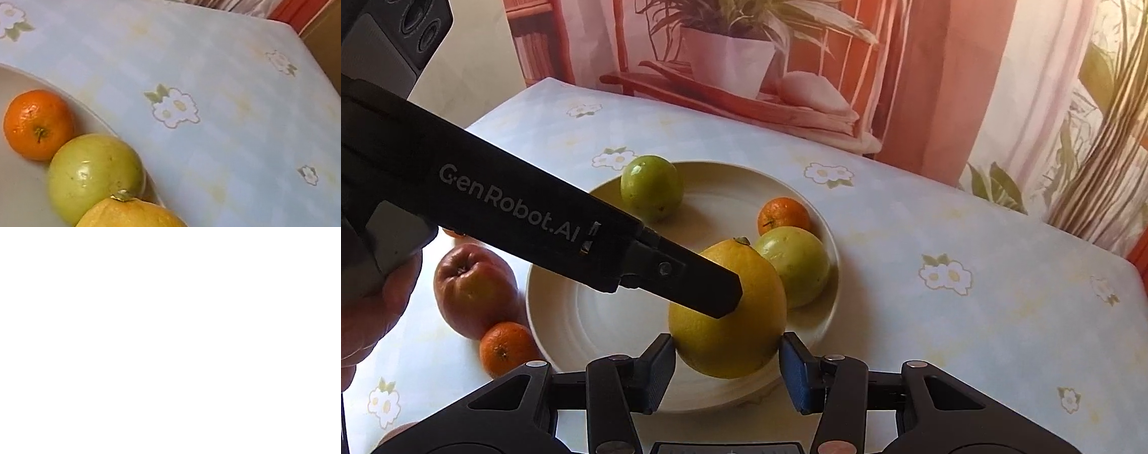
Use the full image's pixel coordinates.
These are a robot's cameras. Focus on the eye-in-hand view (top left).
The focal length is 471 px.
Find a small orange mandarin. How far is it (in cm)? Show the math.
Location: (38, 125)
Edge pixels: (12, 149), (62, 98)
Size in the image = sqrt((62 - 12)^2 + (149 - 98)^2) = 71 px
Real size: about 3.5 cm
Distance = focal length * real size / size in the image = 471 * 3.5 / 71 = 23.2 cm
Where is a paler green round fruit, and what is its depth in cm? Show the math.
Location: (94, 180)
Edge pixels: (47, 194), (137, 154)
Size in the image = sqrt((137 - 47)^2 + (194 - 154)^2) = 98 px
Real size: about 4.5 cm
Distance = focal length * real size / size in the image = 471 * 4.5 / 98 = 21.6 cm
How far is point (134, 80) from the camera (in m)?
0.33
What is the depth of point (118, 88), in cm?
31.7
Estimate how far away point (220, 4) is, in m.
0.59
